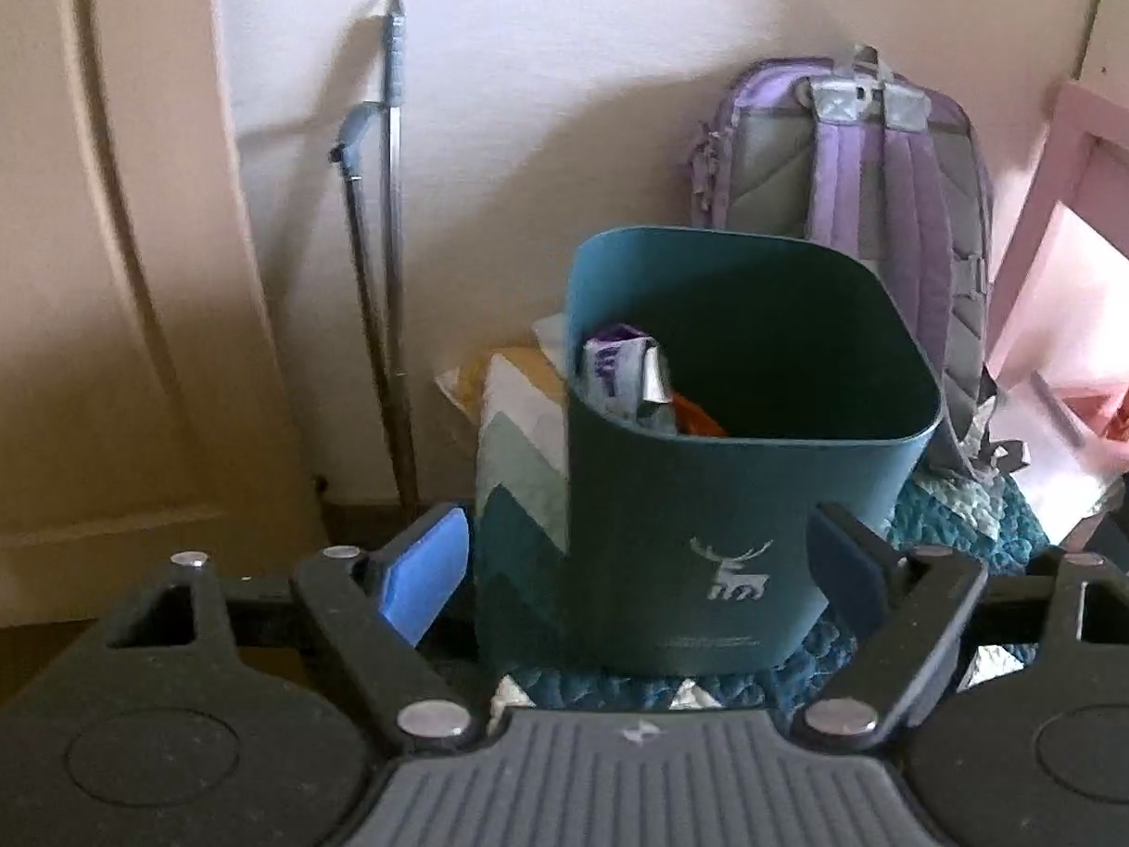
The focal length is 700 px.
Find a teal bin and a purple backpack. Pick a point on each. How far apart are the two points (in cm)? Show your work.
Teal bin: at (683, 573), depth ≈ 40.8 cm
Purple backpack: at (854, 159), depth ≈ 64.0 cm
Gap in the image plane ≈ 37.1 cm
Depth gap = 64.0 - 40.8 = 23.2 cm
Distance = √(gap in the image plane² + depth gap²) = √(37.1² + 23.2²) = 43.8 cm
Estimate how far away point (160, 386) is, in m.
0.65
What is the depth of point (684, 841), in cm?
4.4
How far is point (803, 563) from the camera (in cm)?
40.8
